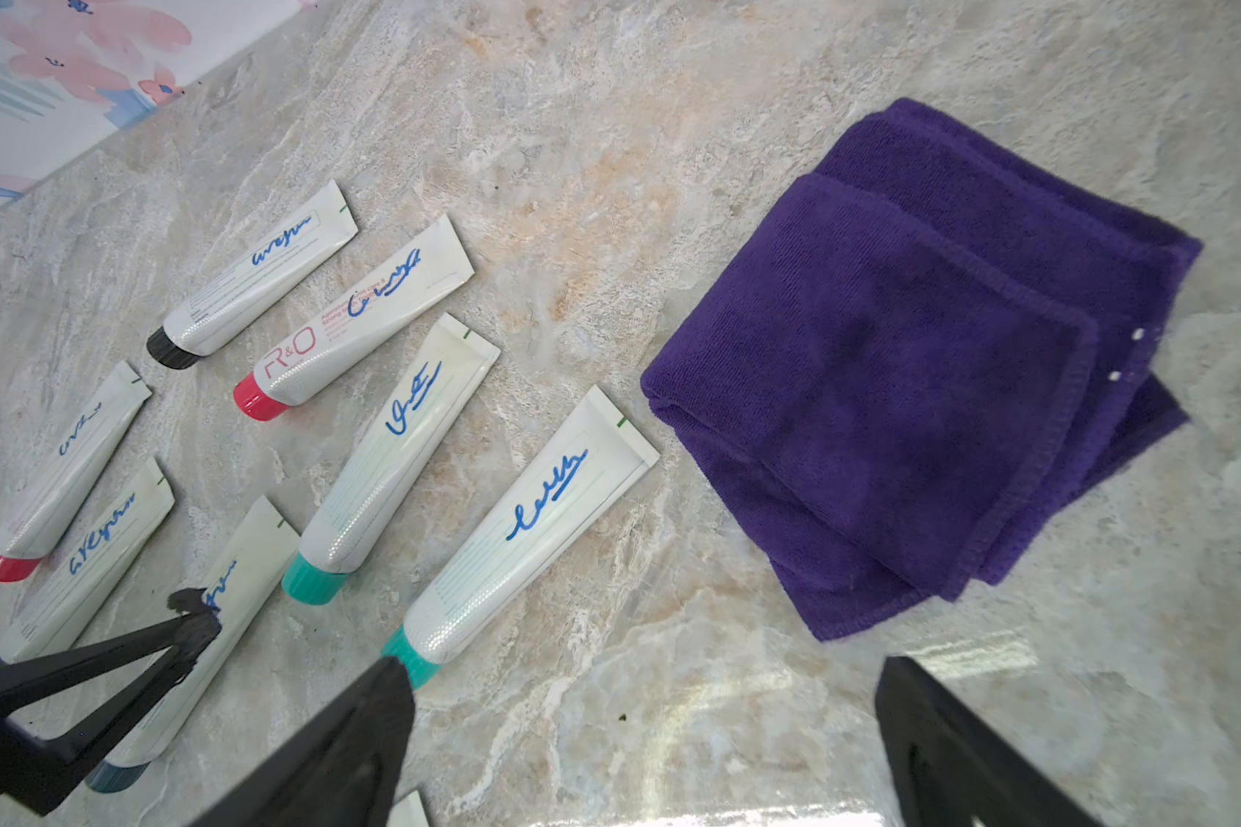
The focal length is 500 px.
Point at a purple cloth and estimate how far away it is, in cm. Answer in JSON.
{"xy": [895, 402], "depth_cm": 19.3}
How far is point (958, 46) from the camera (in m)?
0.231
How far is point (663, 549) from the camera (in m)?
0.235
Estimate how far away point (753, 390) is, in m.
0.206
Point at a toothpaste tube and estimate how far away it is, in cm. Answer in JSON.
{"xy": [429, 266], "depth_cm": 30.0}
